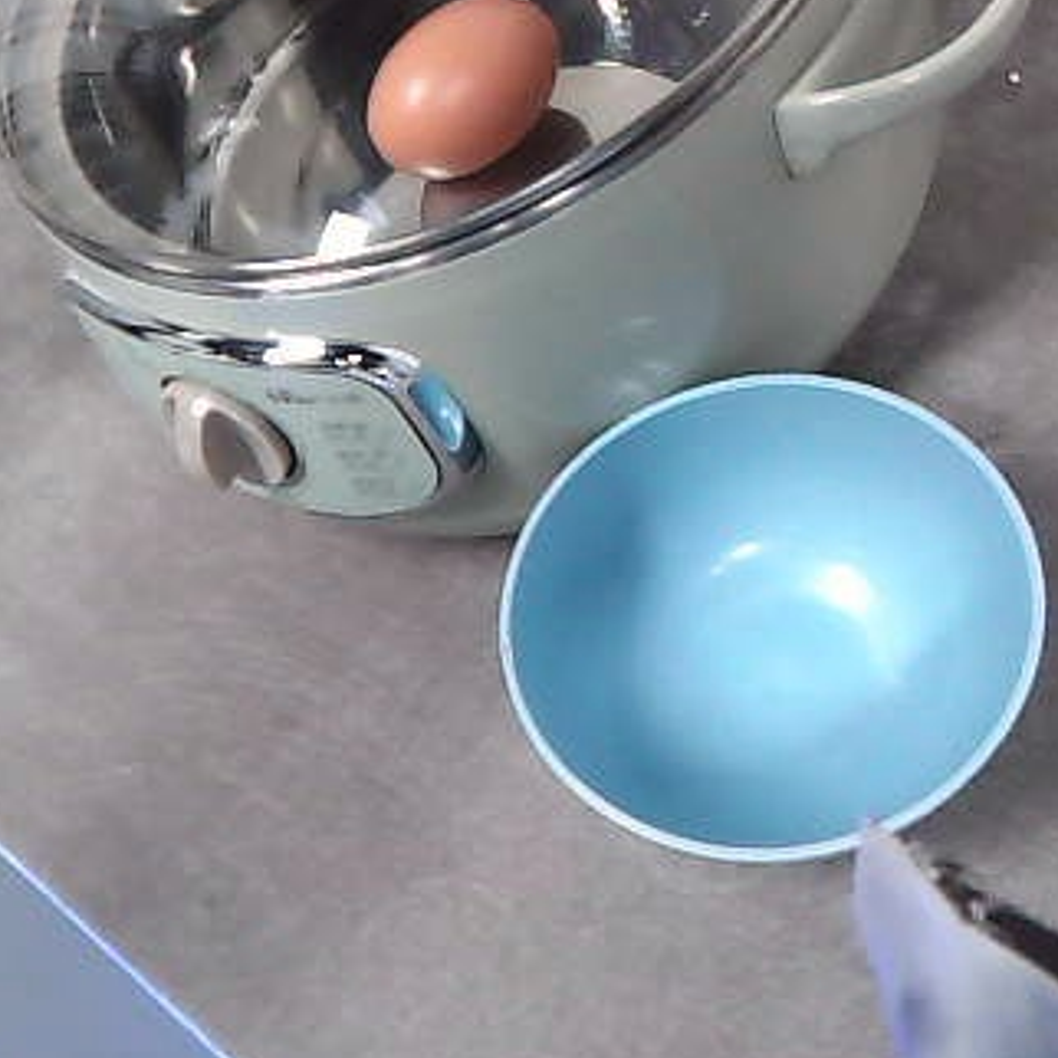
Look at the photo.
the brown egg at (x=461, y=87) aperture needed	57 mm
the brown egg at (x=461, y=87) depth from viewpoint	405 mm
